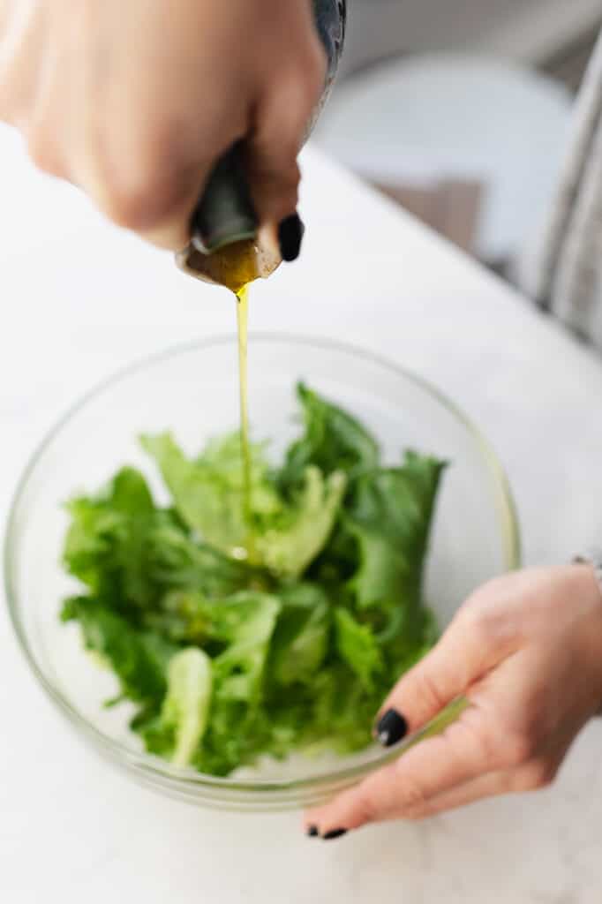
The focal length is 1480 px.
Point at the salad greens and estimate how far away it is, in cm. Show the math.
Position in the image: (257, 591)
Edge pixels: (108, 665), (436, 496)
Apparent size = sqrt((436 - 108)^2 + (665 - 496)^2) = 369 px
True size ≈ 17.0 cm
Depth = focal length * true size / apparent size = 1480 * 17.0 / 369 = 68.2 cm
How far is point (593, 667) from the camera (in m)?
0.619
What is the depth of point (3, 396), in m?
0.789
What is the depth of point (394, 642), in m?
0.665
